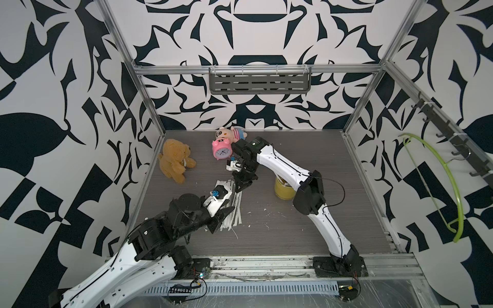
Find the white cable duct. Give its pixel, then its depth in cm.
(206, 287), 69.3 cm
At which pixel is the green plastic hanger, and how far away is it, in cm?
(405, 140), 80.3 cm
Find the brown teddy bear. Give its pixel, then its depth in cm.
(174, 159), 88.1 cm
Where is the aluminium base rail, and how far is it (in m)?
(405, 267), 0.777 m
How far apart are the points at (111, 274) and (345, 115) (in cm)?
127.4
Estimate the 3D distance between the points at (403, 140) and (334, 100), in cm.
42.1
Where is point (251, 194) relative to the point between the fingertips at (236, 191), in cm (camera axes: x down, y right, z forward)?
3.8, 6.7, 11.2
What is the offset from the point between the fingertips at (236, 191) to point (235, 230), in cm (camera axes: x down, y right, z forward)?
16.9, -0.4, 0.7
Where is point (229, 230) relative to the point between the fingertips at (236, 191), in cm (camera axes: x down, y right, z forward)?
16.8, -2.9, 0.3
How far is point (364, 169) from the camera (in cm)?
111.3
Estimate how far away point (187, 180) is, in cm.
100.4
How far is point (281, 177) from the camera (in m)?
0.642
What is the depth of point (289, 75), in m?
0.995
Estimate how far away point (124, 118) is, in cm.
89.3
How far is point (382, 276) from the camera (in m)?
0.741
